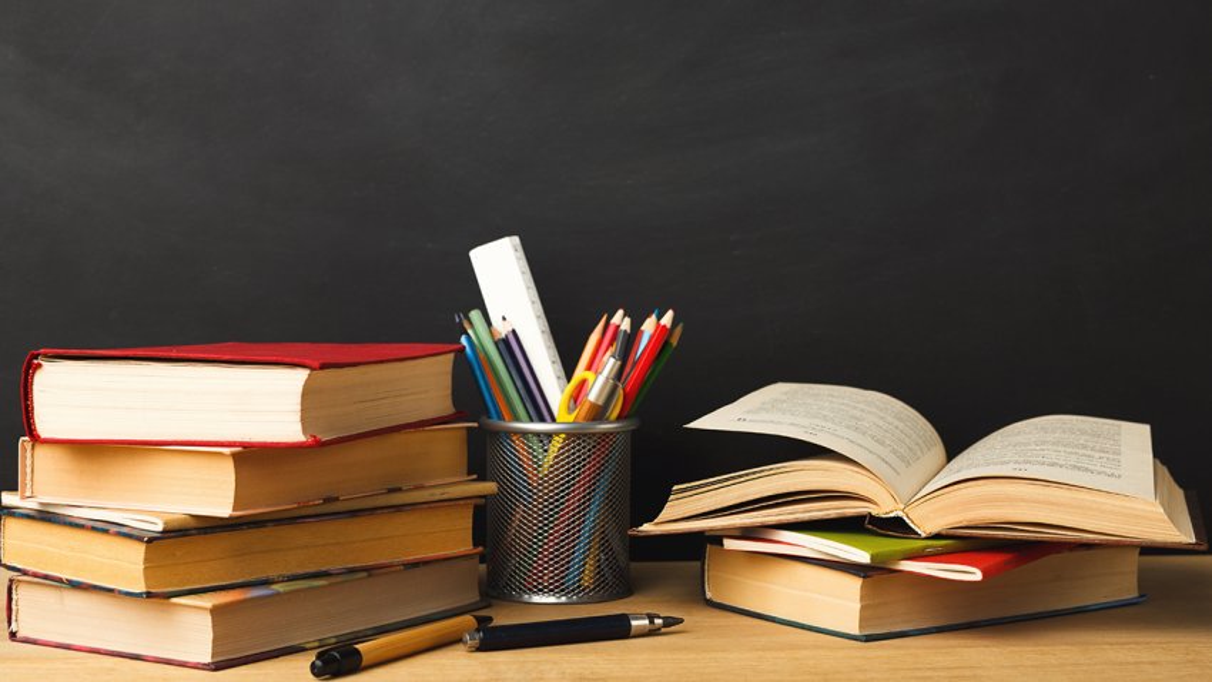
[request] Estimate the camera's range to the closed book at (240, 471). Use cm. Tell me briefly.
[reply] Approximately 88.6 cm.
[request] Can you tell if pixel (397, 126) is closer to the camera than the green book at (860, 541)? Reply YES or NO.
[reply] NO
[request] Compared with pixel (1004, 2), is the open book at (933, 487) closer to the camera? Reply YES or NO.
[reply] YES
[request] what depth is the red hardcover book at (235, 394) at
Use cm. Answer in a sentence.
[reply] I'd say 90.1 cm.
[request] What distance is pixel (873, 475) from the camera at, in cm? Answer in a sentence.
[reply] It's about 96.8 cm away.
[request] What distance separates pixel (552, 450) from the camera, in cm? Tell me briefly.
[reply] 101.4 cm from the camera.
